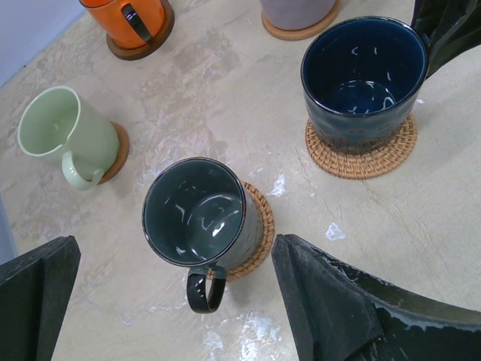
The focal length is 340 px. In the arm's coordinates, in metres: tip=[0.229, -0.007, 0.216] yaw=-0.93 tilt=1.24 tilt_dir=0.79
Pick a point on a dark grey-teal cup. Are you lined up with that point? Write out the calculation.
Dark grey-teal cup: pixel (202, 220)
Spot straight below the gripper: (269, 287)
Gap right in the image ≈ -0.060 m
Gap up in the image ≈ 0.067 m
Image right, in the arm's axes = (cos(yaw), sin(yaw)) = (cos(-0.93), sin(-0.93)) = (0.598, -0.802)
Image up, in the arm's axes = (-sin(yaw), cos(yaw)) = (0.802, 0.598)
Move = gap right × image right + gap up × image up = -0.060 × (0.598, -0.802) + 0.067 × (0.802, 0.598) = (0.018, 0.088) m
New position = tip + move = (0.229, -0.007) + (0.018, 0.088) = (0.247, 0.081) m
Distance to move = √(0.018² + 0.088²) = 0.090 m
Lined up (within 0.02 m)? 0.090 ≥ 0.02, so no
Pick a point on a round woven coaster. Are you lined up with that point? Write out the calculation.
Round woven coaster: pixel (363, 166)
Spot straight below the gripper: (269, 287)
Gap right in the image ≈ 0.100 m
Gap up in the image ≈ 0.105 m
Image right, in the arm's axes = (cos(yaw), sin(yaw)) = (cos(-0.93), sin(-0.93)) = (0.598, -0.802)
Image up, in the arm's axes = (-sin(yaw), cos(yaw)) = (0.802, 0.598)
Move = gap right × image right + gap up × image up = 0.100 × (0.598, -0.802) + 0.105 × (0.802, 0.598) = (0.144, -0.017) m
New position = tip + move = (0.229, -0.007) + (0.144, -0.017) = (0.373, -0.024) m
Distance to move = √(0.144² + (-0.017)²) = 0.145 m
Lined up (within 0.02 m)? 0.145 ≥ 0.02, so no
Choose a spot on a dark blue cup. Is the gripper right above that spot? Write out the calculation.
Dark blue cup: pixel (366, 59)
Spot straight below the gripper: (269, 287)
Gap right in the image ≈ 0.113 m
Gap up in the image ≈ 0.179 m
Image right, in the arm's axes = (cos(yaw), sin(yaw)) = (cos(-0.93), sin(-0.93)) = (0.598, -0.802)
Image up, in the arm's axes = (-sin(yaw), cos(yaw)) = (0.802, 0.598)
Move = gap right × image right + gap up × image up = 0.113 × (0.598, -0.802) + 0.179 × (0.802, 0.598) = (0.211, 0.016) m
New position = tip + move = (0.229, -0.007) + (0.211, 0.016) = (0.440, 0.009) m
Distance to move = √(0.211² + 0.016²) = 0.212 m
Lined up (within 0.02 m)? 0.212 ≥ 0.02, so no
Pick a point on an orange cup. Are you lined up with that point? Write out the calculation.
Orange cup: pixel (127, 12)
Spot straight below the gripper: (269, 287)
Gap right in the image ≈ -0.126 m
Gap up in the image ≈ 0.311 m
Image right, in the arm's axes = (cos(yaw), sin(yaw)) = (cos(-0.93), sin(-0.93)) = (0.598, -0.802)
Image up, in the arm's axes = (-sin(yaw), cos(yaw)) = (0.802, 0.598)
Move = gap right × image right + gap up × image up = -0.126 × (0.598, -0.802) + 0.311 × (0.802, 0.598) = (0.174, 0.287) m
New position = tip + move = (0.229, -0.007) + (0.174, 0.287) = (0.403, 0.280) m
Distance to move = √(0.174² + 0.287²) = 0.336 m
Lined up (within 0.02 m)? 0.336 ≥ 0.02, so no
